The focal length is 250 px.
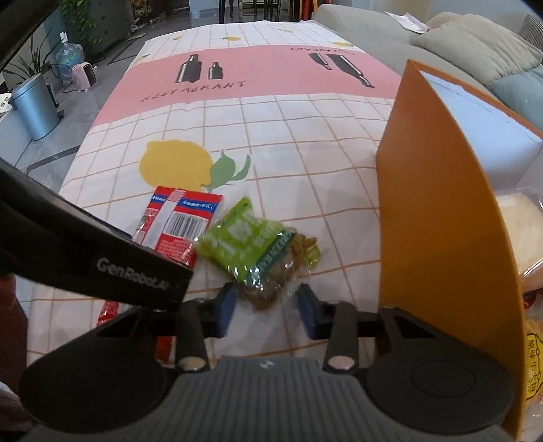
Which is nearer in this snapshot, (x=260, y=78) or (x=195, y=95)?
(x=195, y=95)

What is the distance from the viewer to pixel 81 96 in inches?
51.40

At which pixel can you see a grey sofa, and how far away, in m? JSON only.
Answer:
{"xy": [424, 37], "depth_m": 0.649}

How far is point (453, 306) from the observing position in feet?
0.248

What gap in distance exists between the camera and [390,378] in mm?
48

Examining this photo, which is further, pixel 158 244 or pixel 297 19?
pixel 297 19

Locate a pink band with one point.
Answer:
(258, 78)

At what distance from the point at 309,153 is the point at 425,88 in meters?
0.137

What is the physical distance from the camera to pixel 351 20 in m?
0.705

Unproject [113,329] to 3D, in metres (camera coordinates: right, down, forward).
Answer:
(-0.051, 0.033, 0.068)

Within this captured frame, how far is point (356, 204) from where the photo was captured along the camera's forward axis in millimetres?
210

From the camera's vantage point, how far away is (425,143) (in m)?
0.128

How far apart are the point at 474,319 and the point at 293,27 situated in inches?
35.73

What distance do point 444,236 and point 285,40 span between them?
0.640 metres

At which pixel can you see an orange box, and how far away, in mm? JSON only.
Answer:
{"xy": [438, 218], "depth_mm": 104}

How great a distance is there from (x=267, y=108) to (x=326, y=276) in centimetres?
22.7

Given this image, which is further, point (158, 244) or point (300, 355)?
point (158, 244)

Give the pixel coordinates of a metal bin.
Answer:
(34,105)

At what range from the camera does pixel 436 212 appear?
10.6 centimetres

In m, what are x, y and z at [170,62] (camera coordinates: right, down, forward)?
(-0.208, -0.355, 0.429)

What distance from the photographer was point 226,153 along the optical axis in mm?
245
